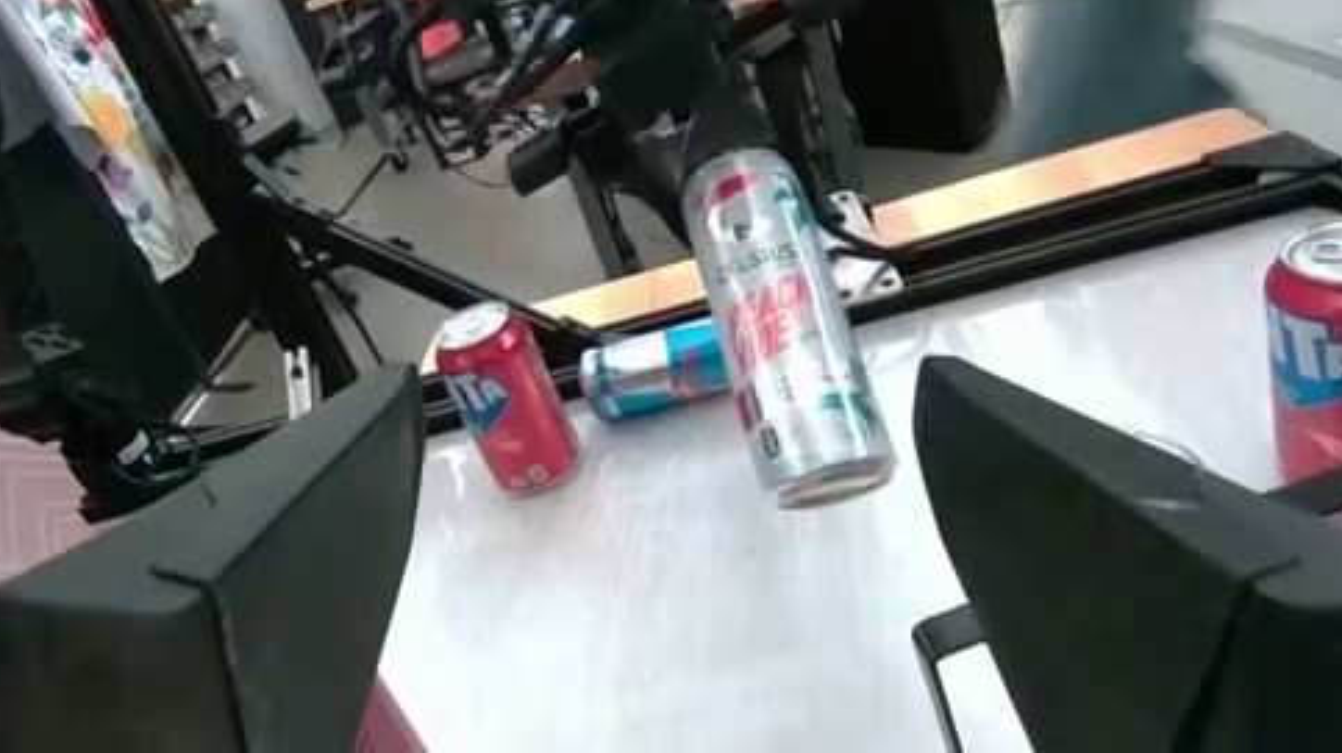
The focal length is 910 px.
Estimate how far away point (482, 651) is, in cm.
51.0
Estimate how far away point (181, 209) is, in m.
3.108
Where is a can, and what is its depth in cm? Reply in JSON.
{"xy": [782, 320], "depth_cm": 38.2}
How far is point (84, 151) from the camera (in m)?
2.796
